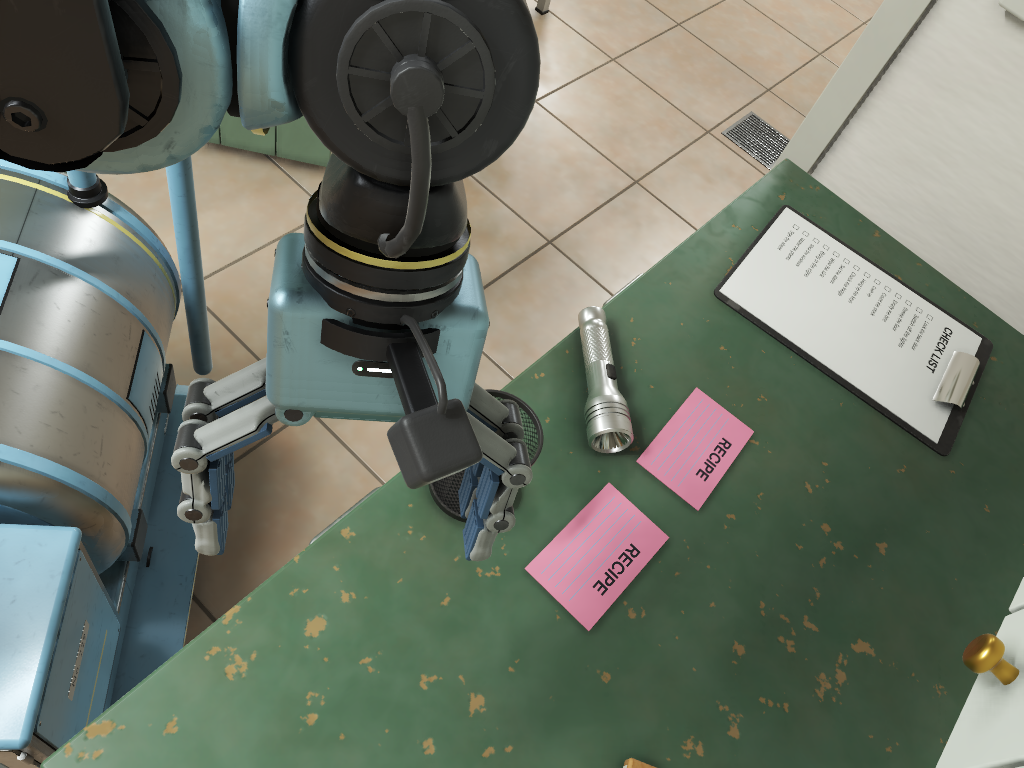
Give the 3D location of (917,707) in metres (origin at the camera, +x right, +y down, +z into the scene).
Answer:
(0.368, 0.293, 0.737)

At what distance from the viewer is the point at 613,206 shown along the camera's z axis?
7.571 feet

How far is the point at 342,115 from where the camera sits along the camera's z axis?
0.245 meters

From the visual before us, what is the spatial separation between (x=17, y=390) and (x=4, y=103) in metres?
0.813

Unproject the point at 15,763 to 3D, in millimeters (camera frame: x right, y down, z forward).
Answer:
(-515, 394, 843)

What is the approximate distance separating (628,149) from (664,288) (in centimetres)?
164.1

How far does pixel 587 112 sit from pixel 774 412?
1.847 m

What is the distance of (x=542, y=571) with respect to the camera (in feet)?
2.350

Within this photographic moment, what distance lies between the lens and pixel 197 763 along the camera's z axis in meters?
0.575

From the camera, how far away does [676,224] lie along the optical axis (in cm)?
233.2

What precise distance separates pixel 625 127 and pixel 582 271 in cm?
65.1

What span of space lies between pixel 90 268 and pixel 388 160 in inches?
36.36

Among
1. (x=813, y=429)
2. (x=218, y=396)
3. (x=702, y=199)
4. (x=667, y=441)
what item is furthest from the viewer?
(x=702, y=199)

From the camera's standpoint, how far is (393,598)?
26.50 inches

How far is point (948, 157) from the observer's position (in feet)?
3.824

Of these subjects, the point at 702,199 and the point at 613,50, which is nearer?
the point at 702,199

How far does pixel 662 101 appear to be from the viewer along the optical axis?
2.645m

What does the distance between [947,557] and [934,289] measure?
39.8 centimetres

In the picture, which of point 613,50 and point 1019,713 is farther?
point 613,50

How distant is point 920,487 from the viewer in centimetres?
88.0

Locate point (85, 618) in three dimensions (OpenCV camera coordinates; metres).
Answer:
(-0.497, 0.273, 0.947)

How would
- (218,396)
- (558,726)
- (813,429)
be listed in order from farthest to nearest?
(813,429) → (558,726) → (218,396)

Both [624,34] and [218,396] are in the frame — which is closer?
[218,396]
